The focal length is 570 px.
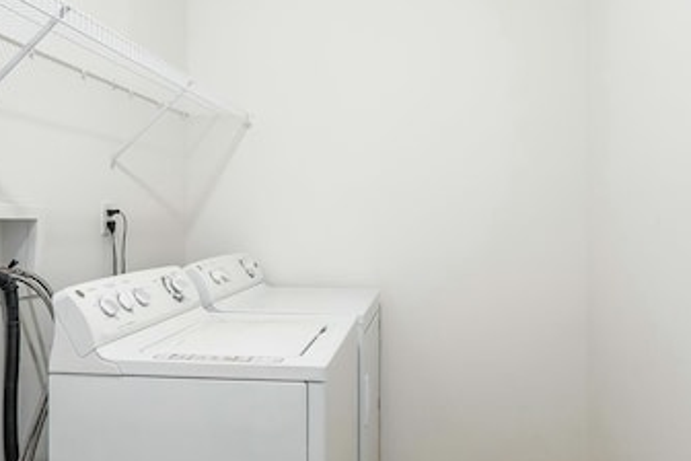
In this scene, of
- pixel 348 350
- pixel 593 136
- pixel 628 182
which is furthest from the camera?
pixel 593 136

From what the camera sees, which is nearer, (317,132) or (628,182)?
(628,182)

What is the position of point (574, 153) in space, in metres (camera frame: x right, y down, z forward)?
(1.05, -0.35, 2.59)

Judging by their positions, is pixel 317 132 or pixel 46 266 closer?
pixel 46 266

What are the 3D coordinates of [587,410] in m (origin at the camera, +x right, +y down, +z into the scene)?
(1.09, 0.81, 2.60)

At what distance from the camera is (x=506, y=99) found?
8.60 ft

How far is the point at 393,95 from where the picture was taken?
2.69m

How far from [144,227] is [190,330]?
0.80 m

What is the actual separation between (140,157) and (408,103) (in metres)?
1.22

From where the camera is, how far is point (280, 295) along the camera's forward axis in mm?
2445

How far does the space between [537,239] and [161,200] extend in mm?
1702

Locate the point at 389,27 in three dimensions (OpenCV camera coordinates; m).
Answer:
(0.21, -0.96, 2.68)

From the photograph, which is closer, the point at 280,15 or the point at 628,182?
the point at 628,182

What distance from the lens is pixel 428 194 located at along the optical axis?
267 cm

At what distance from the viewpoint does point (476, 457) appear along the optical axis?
2668 mm

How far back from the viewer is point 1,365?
153cm

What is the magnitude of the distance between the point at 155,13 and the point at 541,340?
2235 mm

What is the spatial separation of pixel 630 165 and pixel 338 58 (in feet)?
4.53

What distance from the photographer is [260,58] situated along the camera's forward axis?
2772 millimetres

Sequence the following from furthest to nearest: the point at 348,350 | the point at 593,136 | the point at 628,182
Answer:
the point at 593,136, the point at 628,182, the point at 348,350

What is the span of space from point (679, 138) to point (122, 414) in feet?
5.54

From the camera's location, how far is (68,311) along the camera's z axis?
1385 millimetres

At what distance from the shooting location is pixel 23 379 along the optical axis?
5.28 ft
